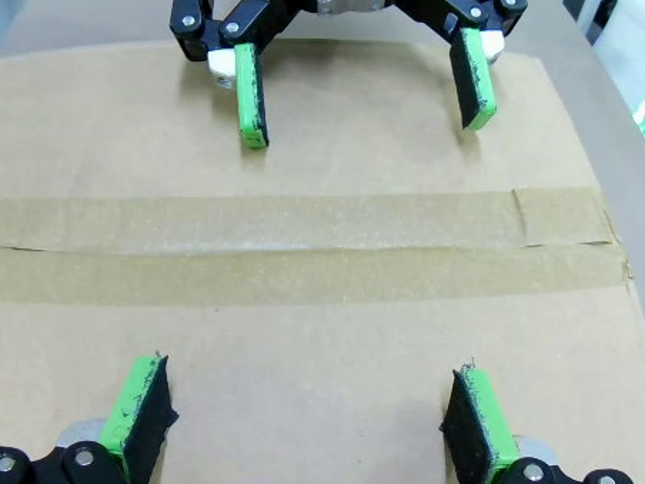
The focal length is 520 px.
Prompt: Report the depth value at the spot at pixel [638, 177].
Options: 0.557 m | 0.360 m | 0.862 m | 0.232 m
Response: 0.360 m

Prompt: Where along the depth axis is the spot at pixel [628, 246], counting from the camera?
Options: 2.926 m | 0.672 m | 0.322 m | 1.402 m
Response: 0.322 m

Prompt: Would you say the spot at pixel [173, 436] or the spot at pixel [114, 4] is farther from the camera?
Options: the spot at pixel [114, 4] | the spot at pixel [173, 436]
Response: the spot at pixel [114, 4]

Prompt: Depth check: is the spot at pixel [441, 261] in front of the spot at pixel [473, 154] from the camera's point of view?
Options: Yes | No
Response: Yes

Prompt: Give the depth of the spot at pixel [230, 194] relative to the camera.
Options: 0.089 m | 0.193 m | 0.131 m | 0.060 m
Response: 0.193 m

